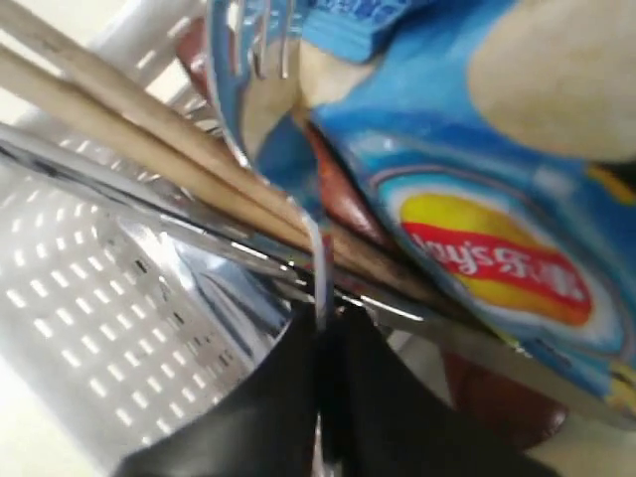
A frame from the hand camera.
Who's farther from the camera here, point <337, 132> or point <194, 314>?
point <194, 314>

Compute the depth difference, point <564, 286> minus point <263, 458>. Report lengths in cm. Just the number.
2.8

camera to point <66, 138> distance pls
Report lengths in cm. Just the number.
10.1

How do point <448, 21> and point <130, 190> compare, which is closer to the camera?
point <448, 21>

